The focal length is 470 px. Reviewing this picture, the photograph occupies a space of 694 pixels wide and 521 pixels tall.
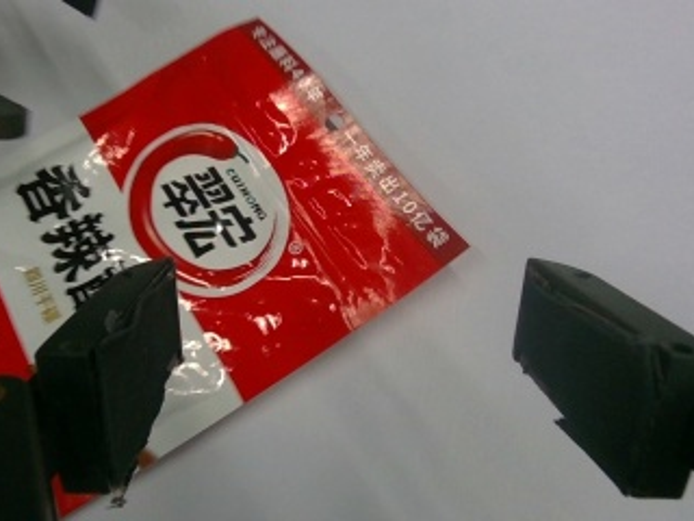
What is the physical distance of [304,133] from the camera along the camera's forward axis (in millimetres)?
202

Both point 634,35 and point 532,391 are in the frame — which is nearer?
point 532,391

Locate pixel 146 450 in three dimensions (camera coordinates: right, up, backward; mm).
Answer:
(-71, -67, -160)

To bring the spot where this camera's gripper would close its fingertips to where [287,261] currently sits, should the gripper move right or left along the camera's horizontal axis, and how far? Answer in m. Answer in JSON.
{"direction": "left", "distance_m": 0.023}

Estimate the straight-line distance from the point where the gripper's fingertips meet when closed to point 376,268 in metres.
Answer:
0.070

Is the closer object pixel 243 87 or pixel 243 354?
pixel 243 354

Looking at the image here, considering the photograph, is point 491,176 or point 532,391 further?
point 491,176

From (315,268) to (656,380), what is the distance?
4.99 inches

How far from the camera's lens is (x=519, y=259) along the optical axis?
198mm

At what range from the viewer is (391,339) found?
7.30 inches

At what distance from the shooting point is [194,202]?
19.3 centimetres

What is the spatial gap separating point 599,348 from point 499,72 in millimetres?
187

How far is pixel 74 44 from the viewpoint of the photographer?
22.8 centimetres

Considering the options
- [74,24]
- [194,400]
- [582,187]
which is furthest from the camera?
[74,24]

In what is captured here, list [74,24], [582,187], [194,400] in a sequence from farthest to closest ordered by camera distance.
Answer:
[74,24] → [582,187] → [194,400]

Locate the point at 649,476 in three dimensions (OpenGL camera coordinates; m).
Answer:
(0.043, -0.031, -0.070)

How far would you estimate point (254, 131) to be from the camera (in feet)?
0.666

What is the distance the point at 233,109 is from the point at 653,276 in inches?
7.40

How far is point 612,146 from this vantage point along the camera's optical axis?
218mm

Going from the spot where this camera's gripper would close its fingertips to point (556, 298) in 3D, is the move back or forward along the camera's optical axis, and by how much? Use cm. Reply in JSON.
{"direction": "back", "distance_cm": 2.6}

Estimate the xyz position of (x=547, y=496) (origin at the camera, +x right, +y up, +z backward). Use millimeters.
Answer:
(69, -81, -169)

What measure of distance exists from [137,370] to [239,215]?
0.123 metres

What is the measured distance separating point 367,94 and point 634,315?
0.573 feet

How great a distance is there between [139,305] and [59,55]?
21.7cm

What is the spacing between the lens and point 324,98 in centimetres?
20.8

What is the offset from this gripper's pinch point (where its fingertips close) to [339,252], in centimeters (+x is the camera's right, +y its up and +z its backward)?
(-0.2, 0.9, -7.1)

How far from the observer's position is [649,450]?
0.227 ft
